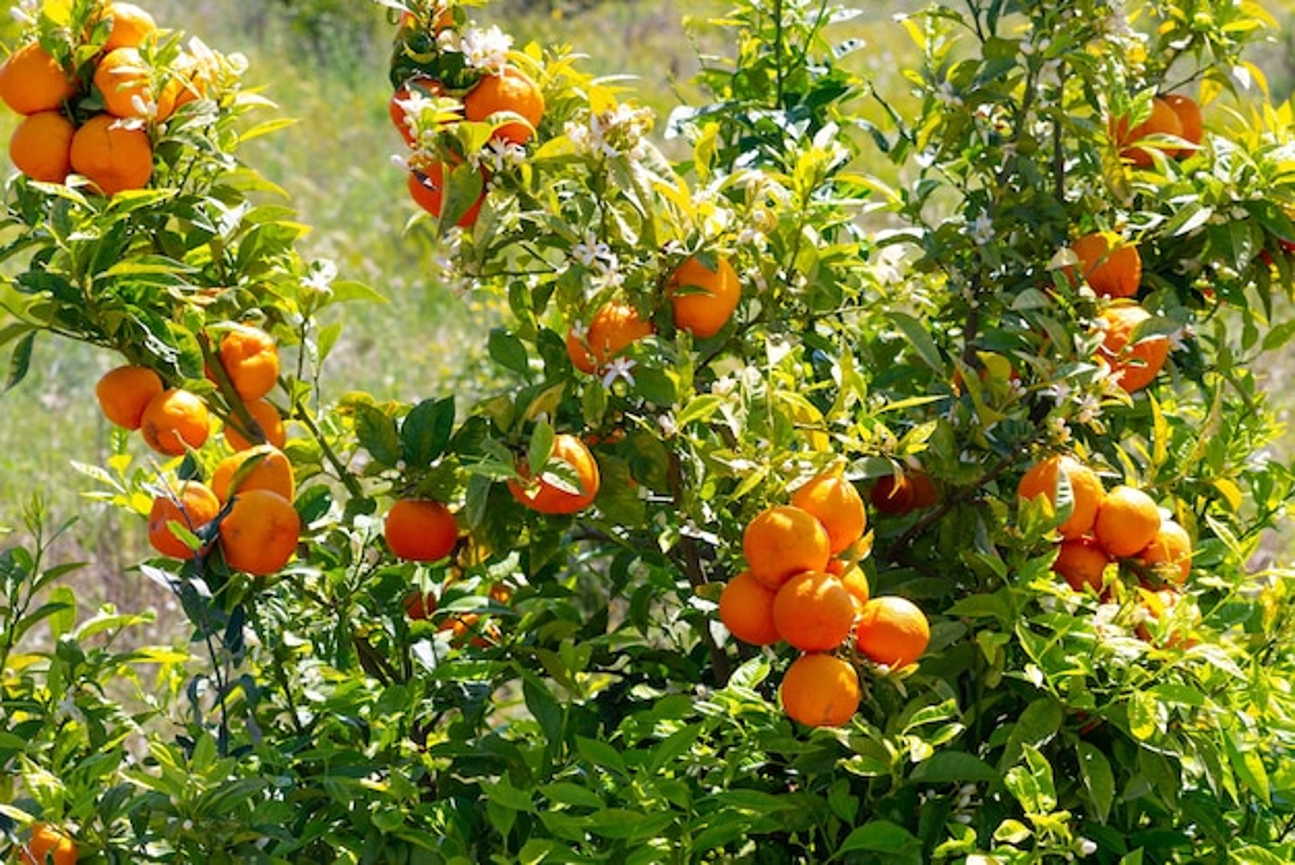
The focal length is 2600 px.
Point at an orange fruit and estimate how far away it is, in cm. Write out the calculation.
Position in the image: (785, 545)
Edge pixels: (743, 553), (826, 534)
Apparent size = √((826 − 743)² + (553 − 534)²) = 85 px
Physical size ≈ 6.6 cm
Distance = focal length × physical size ÷ apparent size = 2600 × 6.6 ÷ 85 = 201.9 cm
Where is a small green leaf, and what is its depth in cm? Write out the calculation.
Position in the image: (1097, 779)
Edge pixels: (1085, 741), (1105, 820)
Apparent size = √((1105 − 1085)² + (820 − 741)²) = 81 px
Physical size ≈ 6.6 cm
Distance = focal length × physical size ÷ apparent size = 2600 × 6.6 ÷ 81 = 211.9 cm
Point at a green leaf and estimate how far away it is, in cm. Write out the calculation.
Position in the image: (954, 768)
Edge pixels: (913, 770), (998, 770)
Apparent size = 998 − 913 = 85 px
Physical size ≈ 7.0 cm
Distance = focal length × physical size ÷ apparent size = 2600 × 7.0 ÷ 85 = 214.1 cm
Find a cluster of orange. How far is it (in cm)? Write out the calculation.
Position in the image: (818, 601)
Edge pixels: (793, 493), (849, 719)
Apparent size = √((849 − 793)² + (719 − 493)²) = 233 px
Physical size ≈ 18.5 cm
Distance = focal length × physical size ÷ apparent size = 2600 × 18.5 ÷ 233 = 206.4 cm
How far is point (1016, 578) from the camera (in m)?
2.162
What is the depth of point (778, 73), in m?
2.743
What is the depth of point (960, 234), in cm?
242.3
